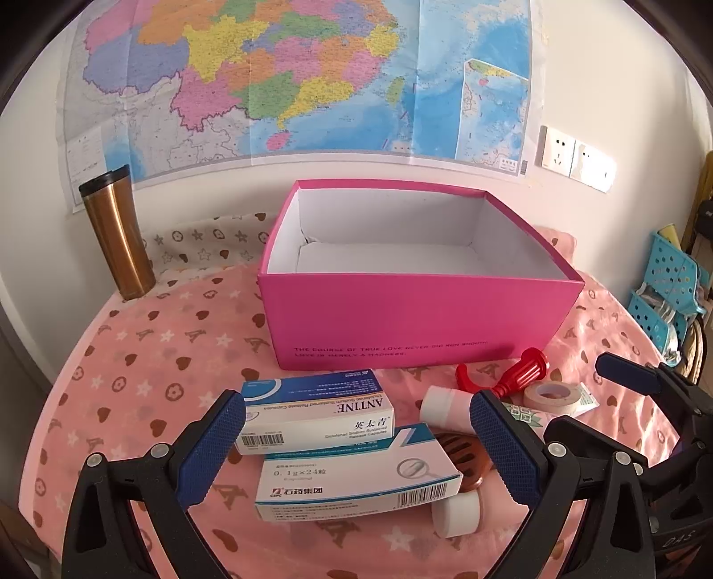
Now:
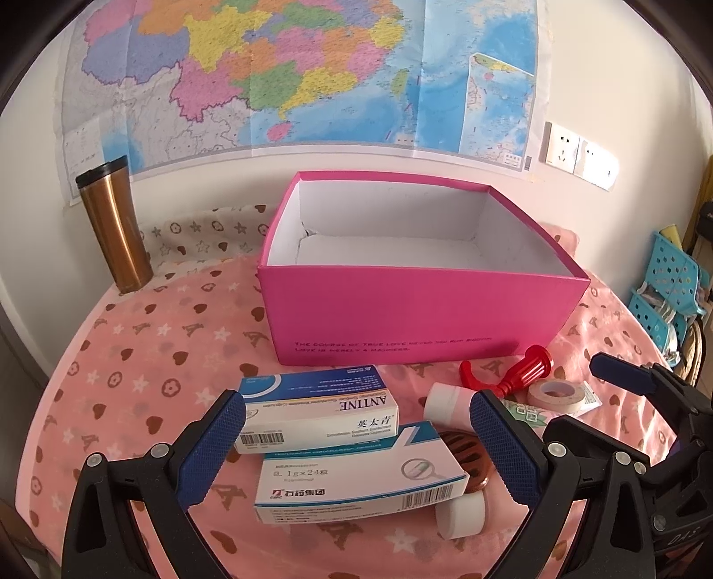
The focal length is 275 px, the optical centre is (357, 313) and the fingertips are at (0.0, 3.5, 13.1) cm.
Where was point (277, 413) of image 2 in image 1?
[277, 415]
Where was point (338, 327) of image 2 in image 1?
[335, 333]
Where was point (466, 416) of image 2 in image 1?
[463, 418]
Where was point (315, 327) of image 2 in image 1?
[314, 333]
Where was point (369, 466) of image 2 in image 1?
[366, 465]
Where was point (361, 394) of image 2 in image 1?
[358, 397]
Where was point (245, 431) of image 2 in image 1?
[246, 432]
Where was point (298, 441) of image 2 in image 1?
[298, 442]
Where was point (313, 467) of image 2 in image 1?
[312, 467]
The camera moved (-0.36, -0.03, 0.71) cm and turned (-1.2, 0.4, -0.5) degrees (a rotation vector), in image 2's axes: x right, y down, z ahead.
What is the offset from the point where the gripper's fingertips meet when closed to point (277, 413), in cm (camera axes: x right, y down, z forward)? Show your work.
In image 1: (277, 415)
Lens distortion: small
Without the rotation = (277, 415) rotated by (1.2, -0.4, 0.5) degrees = (275, 408)
Parallax in y = 408 - 413 = -5 px, too small to triangulate
Depth ~ 15.9 cm
Right of the camera ~ -5.0 cm
Down from the camera ~ 6.3 cm
Offset = (right, down, depth) - fingertips = (-5.0, 6.3, 15.9) - (0.0, 3.5, 13.1) = (-5.0, 2.8, 2.8) cm
Between the fingers? no
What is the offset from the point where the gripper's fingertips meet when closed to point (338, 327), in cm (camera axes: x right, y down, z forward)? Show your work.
In image 1: (335, 333)
Lens distortion: small
Without the rotation = (335, 333) rotated by (1.2, -0.4, 0.5) degrees = (333, 327)
Parallax in x = 333 - 338 = -5 px, too small to triangulate
Depth ~ 20.7 cm
Right of the camera = (x - centre x) * depth / focal length = (338 - 357) * 20.7 / 275 = -1.4 cm
Down from the camera = (y - centre y) * depth / focal length = (327 - 313) * 20.7 / 275 = 1.1 cm
Offset = (right, down, depth) - fingertips = (-1.4, 1.1, 20.7) - (0.0, 3.5, 13.1) = (-1.4, -2.4, 7.6) cm
Between the fingers? no
